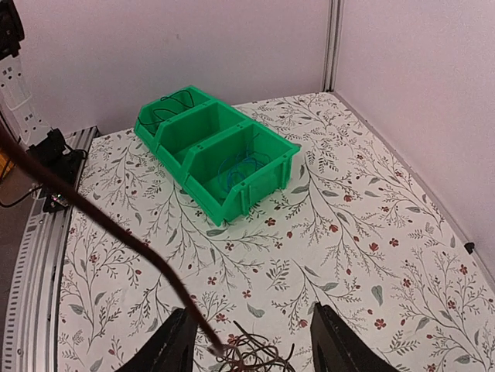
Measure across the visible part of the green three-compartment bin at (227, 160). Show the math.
Actual size ≈ 18.5 cm
Edge pixels: (176, 182), (247, 116)
Size in the image = √((247 − 176)² + (182 − 116)²) = 97 px
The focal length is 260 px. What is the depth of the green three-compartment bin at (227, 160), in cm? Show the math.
Distance = focal length × actual size / size in the image = 260 × 18.5 / 97 = 49.6 cm
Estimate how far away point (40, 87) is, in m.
0.546
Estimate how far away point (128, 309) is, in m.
0.330
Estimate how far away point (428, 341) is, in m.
0.266
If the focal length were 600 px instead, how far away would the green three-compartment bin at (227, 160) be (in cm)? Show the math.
Distance = focal length × actual size / size in the image = 600 × 18.5 / 97 = 114.4 cm
